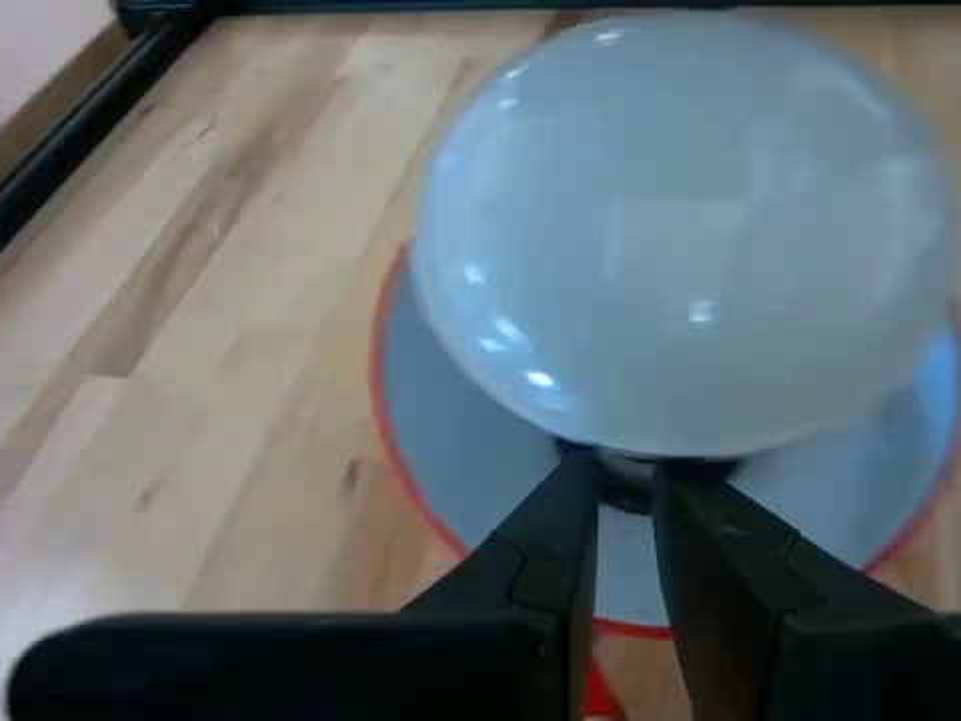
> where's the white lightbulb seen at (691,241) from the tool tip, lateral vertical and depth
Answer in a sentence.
From the current fingertip position, the white lightbulb seen at (691,241) is reached by moving 9mm right, 40mm up and 2mm forward.
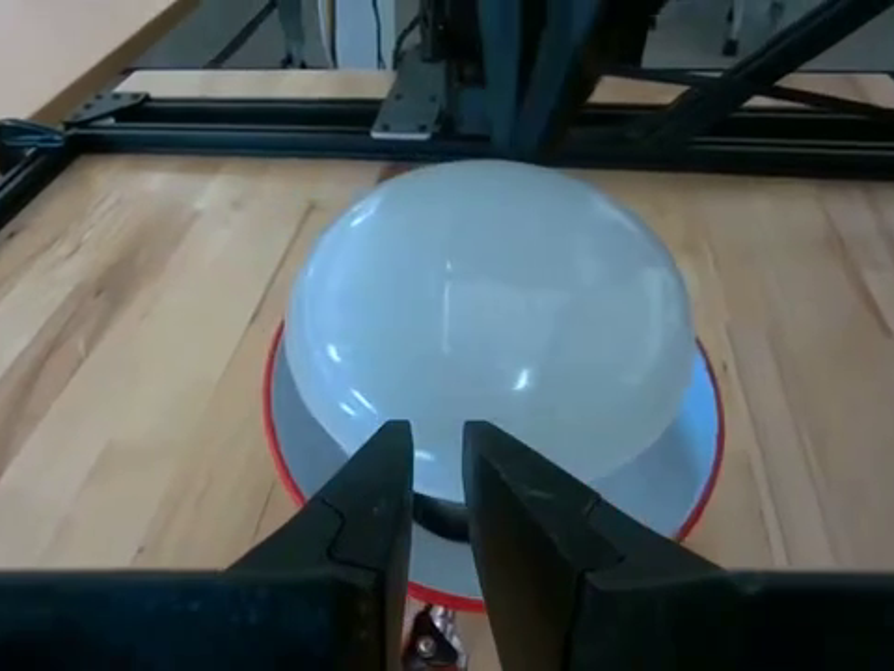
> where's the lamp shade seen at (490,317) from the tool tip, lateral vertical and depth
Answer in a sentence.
From the current fingertip position, the lamp shade seen at (490,317) is reached by moving 14mm right, 14mm up and 34mm forward.
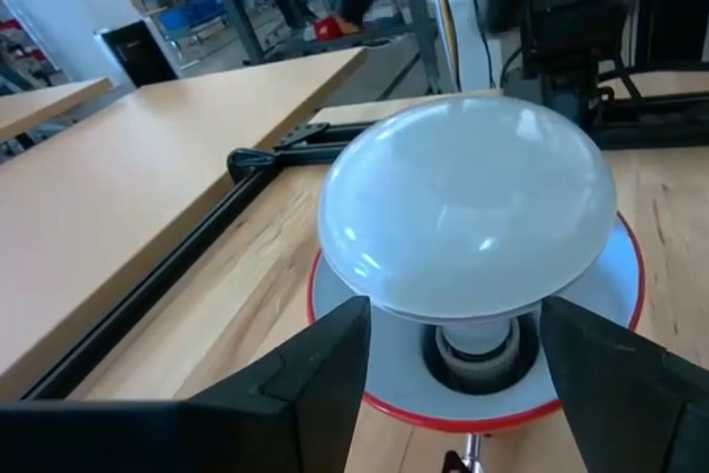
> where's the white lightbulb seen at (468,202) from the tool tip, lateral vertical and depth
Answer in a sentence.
From the current fingertip position, the white lightbulb seen at (468,202) is reached by moving 4mm right, 24mm up and 22mm forward.
